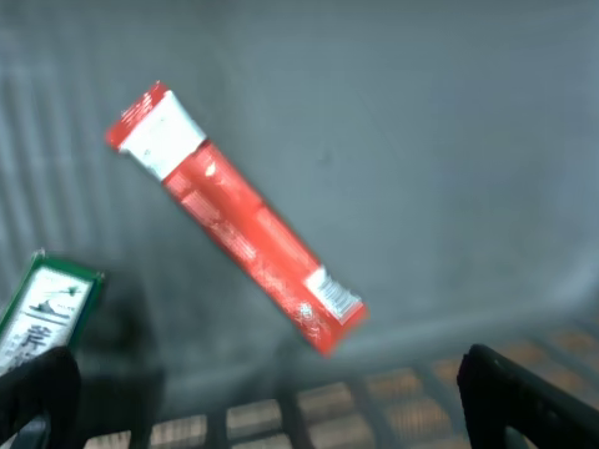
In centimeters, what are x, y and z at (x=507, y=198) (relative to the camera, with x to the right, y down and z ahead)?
(11.5, -1.4, 23.3)

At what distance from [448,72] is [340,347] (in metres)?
0.154

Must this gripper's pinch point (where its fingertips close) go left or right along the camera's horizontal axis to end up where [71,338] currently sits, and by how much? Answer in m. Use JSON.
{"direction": "left", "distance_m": 0.090}

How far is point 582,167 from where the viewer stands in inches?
9.45

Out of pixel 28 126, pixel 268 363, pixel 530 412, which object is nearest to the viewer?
pixel 530 412

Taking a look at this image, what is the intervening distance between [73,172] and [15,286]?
0.196 ft

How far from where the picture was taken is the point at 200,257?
0.197 m

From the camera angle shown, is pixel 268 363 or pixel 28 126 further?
pixel 268 363

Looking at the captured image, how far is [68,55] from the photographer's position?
0.170m

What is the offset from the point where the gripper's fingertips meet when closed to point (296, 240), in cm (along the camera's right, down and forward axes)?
(0.6, -2.6, 11.2)

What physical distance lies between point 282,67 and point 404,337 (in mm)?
157

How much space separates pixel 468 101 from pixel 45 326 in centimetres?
22.7

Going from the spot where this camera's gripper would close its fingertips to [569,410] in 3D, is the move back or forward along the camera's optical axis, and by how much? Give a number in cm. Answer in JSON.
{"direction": "back", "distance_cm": 2.8}

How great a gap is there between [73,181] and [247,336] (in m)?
0.113

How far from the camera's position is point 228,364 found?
0.208 metres

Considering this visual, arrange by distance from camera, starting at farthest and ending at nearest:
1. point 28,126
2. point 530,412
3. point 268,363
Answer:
point 268,363 → point 28,126 → point 530,412

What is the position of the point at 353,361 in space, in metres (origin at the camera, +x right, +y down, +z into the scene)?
(0.029, 0.074, 0.221)

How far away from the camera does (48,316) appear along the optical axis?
0.521 feet

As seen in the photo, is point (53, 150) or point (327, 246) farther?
point (327, 246)

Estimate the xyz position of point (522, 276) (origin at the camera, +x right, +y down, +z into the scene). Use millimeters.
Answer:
(129, 30, 243)

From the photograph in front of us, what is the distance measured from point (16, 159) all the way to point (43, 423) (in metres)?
0.138

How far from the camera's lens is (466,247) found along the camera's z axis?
23.1 centimetres

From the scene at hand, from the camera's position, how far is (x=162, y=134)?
0.184 metres

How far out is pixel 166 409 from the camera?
19.6 centimetres

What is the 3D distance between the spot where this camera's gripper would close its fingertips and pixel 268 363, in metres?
0.124

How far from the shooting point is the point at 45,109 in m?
0.171

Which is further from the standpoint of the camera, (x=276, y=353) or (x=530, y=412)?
(x=276, y=353)
